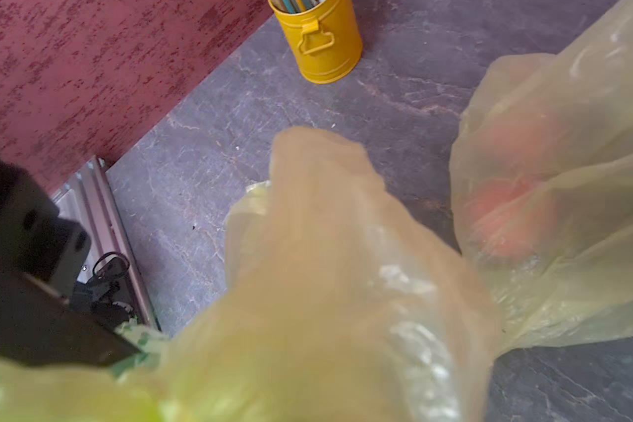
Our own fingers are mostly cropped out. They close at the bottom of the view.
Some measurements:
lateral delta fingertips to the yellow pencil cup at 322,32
43 millimeters to the right

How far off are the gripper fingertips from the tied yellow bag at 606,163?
223 millimeters

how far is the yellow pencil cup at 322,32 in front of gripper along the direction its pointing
370 millimeters

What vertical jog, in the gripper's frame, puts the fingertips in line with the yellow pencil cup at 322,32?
90 millimeters up

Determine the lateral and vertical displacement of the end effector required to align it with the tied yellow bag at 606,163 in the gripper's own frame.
185 millimeters to the right, 27 millimeters up

